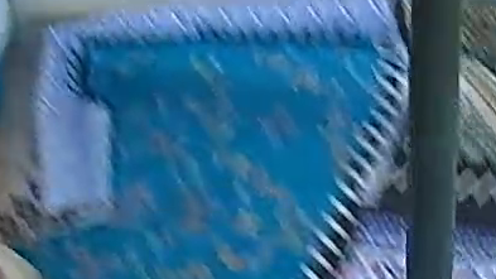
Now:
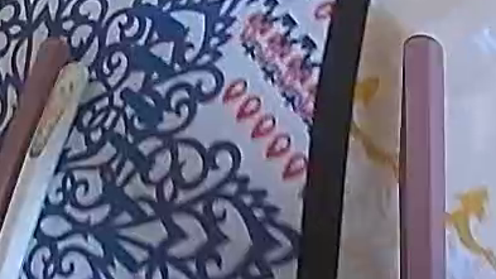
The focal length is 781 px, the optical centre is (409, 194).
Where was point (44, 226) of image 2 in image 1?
out of view
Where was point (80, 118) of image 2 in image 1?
out of view
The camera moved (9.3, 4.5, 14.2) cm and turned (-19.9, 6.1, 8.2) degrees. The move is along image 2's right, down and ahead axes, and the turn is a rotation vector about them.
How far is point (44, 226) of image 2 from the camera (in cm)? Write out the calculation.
Same point in image 1: out of view, so can't triangulate
Estimated depth: about 15.2 cm
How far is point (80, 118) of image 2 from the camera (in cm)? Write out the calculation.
Same point in image 1: out of view, so can't triangulate
Estimated depth: about 15.7 cm
